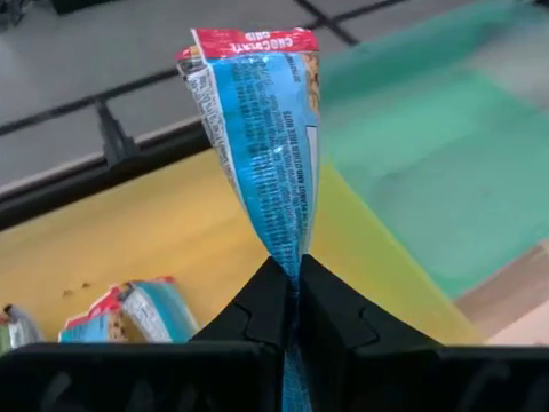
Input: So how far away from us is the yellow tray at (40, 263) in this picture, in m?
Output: 0.249m.
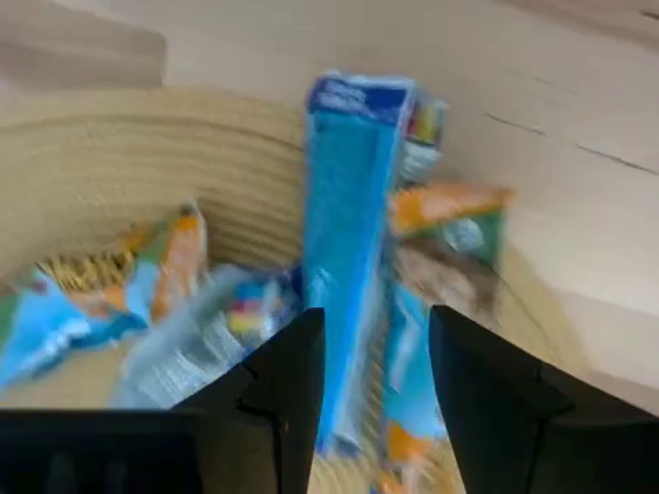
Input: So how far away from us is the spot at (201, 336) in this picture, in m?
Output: 0.144m.
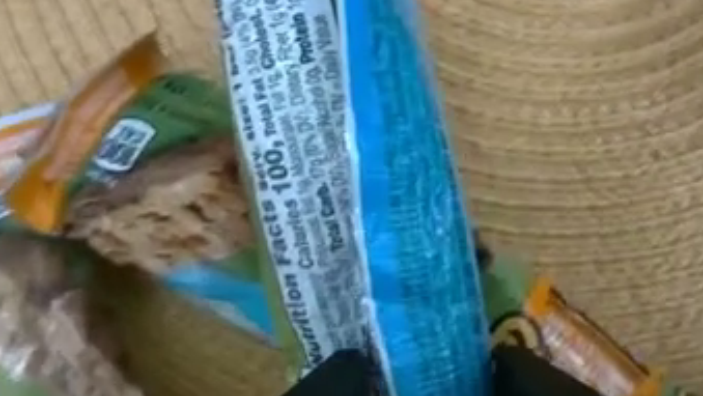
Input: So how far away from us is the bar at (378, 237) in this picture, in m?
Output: 0.096m.
